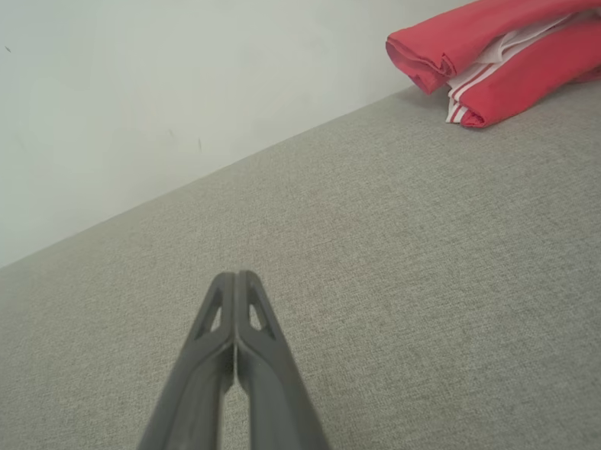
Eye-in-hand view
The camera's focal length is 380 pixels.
How far off is the surface at 67,449 from whoever took this picture?
Options: 0.11 m | 0.18 m
0.18 m
What's the range from the camera to the surface at 329,3?
Options: 0.37 m | 0.16 m | 0.57 m | 0.24 m
0.57 m
The surface at 420,187 — depth?
Options: 0.07 m | 0.04 m | 0.28 m | 0.14 m
0.28 m
Give the depth of the surface at 362,326 relative to the camera.
Options: 0.20 m | 0.36 m
0.20 m
Estimate the distance from the camera to the surface at 133,276.
Options: 0.30 m | 0.63 m
0.30 m
Find the real distance, not the image one, between the surface at 67,449 and the surface at 32,60.
Options: 0.17 m | 0.31 m | 0.59 m | 0.09 m
0.59 m
The surface at 32,60 — depth?
Options: 1.77 m | 0.54 m | 0.98 m | 3.19 m
0.54 m
